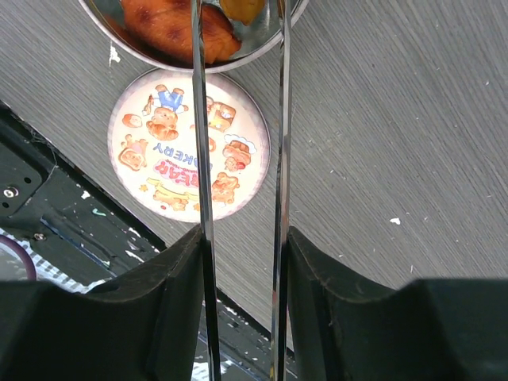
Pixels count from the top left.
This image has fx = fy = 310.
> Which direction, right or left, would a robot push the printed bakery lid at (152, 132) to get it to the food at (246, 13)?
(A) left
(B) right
B
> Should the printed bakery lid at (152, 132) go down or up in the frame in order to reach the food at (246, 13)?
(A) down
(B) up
B
